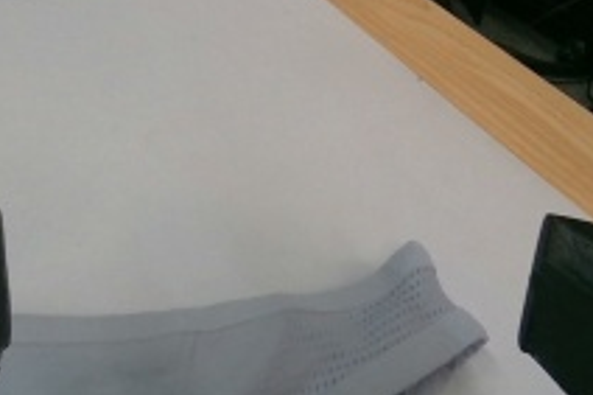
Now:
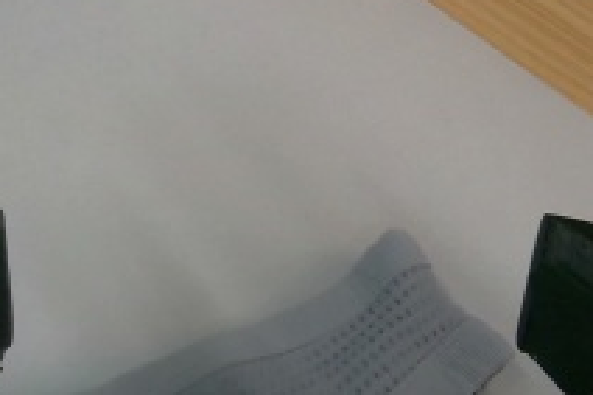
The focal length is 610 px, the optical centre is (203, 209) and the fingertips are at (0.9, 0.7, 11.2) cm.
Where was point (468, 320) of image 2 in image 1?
[457, 308]
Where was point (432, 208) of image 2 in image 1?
[432, 239]
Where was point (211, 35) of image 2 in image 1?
[271, 98]
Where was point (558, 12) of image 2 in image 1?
[544, 119]
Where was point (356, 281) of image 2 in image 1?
[383, 274]
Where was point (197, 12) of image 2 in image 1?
[261, 81]
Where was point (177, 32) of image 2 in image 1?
[245, 93]
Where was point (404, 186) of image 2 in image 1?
[412, 221]
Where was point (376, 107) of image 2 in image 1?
[394, 165]
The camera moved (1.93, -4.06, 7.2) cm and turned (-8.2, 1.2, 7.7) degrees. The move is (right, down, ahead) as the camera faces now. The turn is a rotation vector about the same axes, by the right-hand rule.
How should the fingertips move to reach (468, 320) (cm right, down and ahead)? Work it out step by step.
Match in image 1: (457, 308)
Lens distortion: small
With the camera's turn undone = (457, 308) rotated by (8.2, -1.2, -7.7) degrees = (445, 186)
Shift in y = 186 - 320 = -134 px
Pixels from centre = 186 - 209 = -23 px
Depth = (focal length × move down - pixels from centre × move ahead) / shift = (610 × (-4.06) - (-23) × 7.2) / (-134) = (-2476.6 - (-165.6)) / (-134) = -2311 / (-134) = 17.2 cm
Right of the camera = (x - centre x) × depth / focal length = (468 - 203) × 17.2 / 610 = 7.5 cm
Down from the camera = (y - centre y) × depth / focal length = (320 - 209) × 17.2 / 610 = 3.1 cm
From the fingertips = (right, down, depth) - fingertips = (7.5, 3.1, 17.2) - (0.9, 0.7, 11.2) = (6.6, 2.4, 6.0) cm
Between the fingers? no
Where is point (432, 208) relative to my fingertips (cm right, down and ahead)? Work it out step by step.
Match in image 1: (432, 239)
Lens distortion: small
With the camera's turn undone = (432, 239) rotated by (8.2, -1.2, -7.7) degrees = (415, 122)
Shift in y = 122 - 208 = -86 px
Pixels from centre = 122 - 209 = -87 px
Depth = (focal length × move down - pixels from centre × move ahead) / shift = (610 × (-4.06) - (-87) × 7.2) / (-86) = (-2476.6 - (-626.4)) / (-86) = -1850.2 / (-86) = 21.5 cm
Right of the camera = (x - centre x) × depth / focal length = (432 - 203) × 21.5 / 610 = 8.1 cm
Down from the camera = (y - centre y) × depth / focal length = (208 - 209) × 21.5 / 610 = 0.0 cm
From the fingertips = (right, down, depth) - fingertips = (8.1, 0.0, 21.5) - (0.9, 0.7, 11.2) = (7.2, -0.7, 10.3) cm
Between the fingers? no
